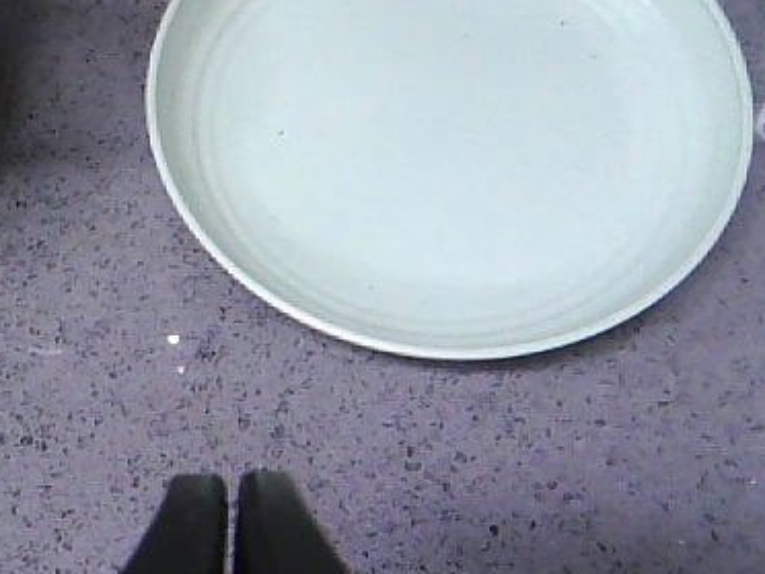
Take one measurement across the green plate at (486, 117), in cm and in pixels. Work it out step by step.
Physical size ≈ 19.2 cm
Endpoints: (153, 51), (748, 170)
Apparent size = √((748 - 153)² + (170 - 51)²) = 607 px
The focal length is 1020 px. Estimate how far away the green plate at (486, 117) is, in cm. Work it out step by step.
Depth = focal length · physical size / apparent size = 1020 · 19.2 / 607 = 32.3 cm
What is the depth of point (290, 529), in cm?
10.2
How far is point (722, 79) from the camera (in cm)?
33.4
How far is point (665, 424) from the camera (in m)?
0.315
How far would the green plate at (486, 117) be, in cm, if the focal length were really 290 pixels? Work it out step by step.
Depth = focal length · physical size / apparent size = 290 · 19.2 / 607 = 9.2 cm
